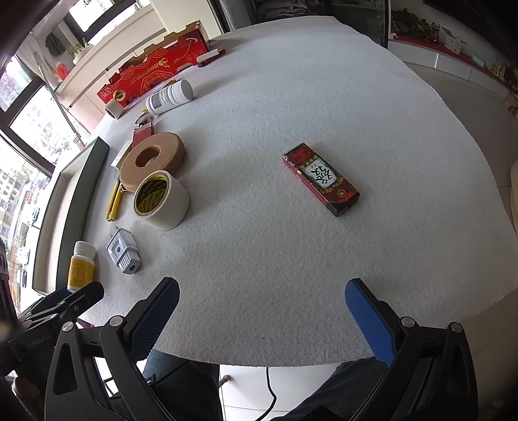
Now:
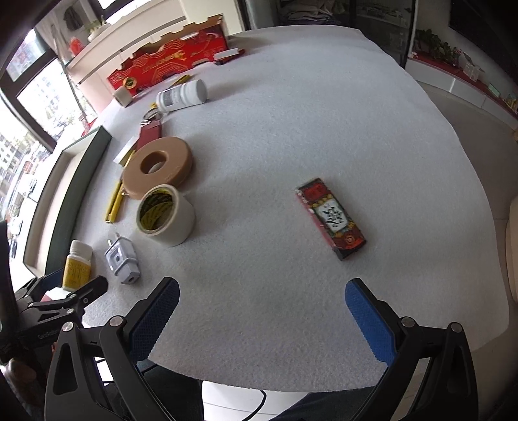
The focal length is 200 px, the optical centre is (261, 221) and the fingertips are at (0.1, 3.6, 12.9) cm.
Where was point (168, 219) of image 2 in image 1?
[163, 198]
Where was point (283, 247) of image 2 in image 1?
[276, 211]
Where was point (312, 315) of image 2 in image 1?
[314, 276]
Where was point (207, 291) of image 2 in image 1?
[206, 266]
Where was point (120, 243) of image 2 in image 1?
[121, 233]
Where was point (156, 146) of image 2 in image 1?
[149, 142]
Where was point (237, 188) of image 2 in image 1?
[227, 166]
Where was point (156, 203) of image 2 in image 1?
[152, 191]
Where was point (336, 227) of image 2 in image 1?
[325, 184]
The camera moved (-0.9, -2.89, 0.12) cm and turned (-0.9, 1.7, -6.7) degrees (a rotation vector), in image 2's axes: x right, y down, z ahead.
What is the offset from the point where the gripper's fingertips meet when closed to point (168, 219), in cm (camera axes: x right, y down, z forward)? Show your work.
Match in image 1: (163, 198)
Lens distortion: too large to triangulate
Depth ≈ 14.7 cm
Right of the camera ≈ -7.4 cm
Down from the camera ≈ -0.2 cm
Offset = (right, down, depth) - fingertips = (-7.4, -0.2, 14.7) - (0.1, 3.6, 12.9) = (-7.5, -3.8, 1.8) cm
Would the fingertips close on that exact spot? no
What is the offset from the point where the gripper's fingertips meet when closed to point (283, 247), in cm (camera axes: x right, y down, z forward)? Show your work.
Match in image 1: (276, 211)
Lens distortion: small
Corrected for the turn = (276, 211) rotated by (0.9, -1.7, 6.7) degrees = (271, 209)
Parallax in y = 209 - 247 = -38 px
Pixels from centre = 209 - 221 = -12 px
Depth = (focal length · move down - pixels from centre · move ahead) / parallax = (200 · (-2.89) - (-12) · 0.12) / (-38) = (-578 - (-1.44)) / (-38) = -576.56 / (-38) = 15.2 cm
Right of the camera = (x - centre x) · depth / focal length = (283 - 261) · 15.2 / 200 = 1.7 cm
Down from the camera = (y - centre y) · depth / focal length = (247 - 221) · 15.2 / 200 = 2.0 cm
Offset = (right, down, depth) - fingertips = (1.7, 2.0, 15.2) - (0.1, 3.6, 12.9) = (1.6, -1.6, 2.3) cm
Would the fingertips close on that exact spot? no
